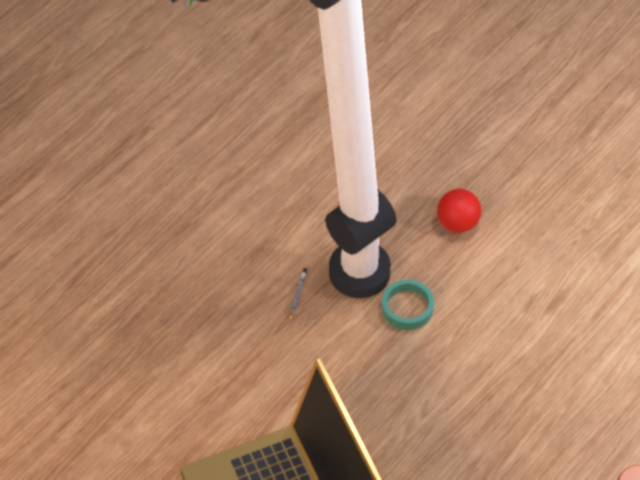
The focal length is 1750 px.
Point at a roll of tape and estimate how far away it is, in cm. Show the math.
Position in the image: (404, 321)
Edges: (382, 305), (433, 305)
Apparent size = 433 - 382 = 51 px
True size ~ 9.2 cm
Depth = focal length * true size / apparent size = 1750 * 9.2 / 51 = 315.7 cm
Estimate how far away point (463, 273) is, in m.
3.224
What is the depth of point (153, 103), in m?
3.468
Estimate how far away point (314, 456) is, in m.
2.953
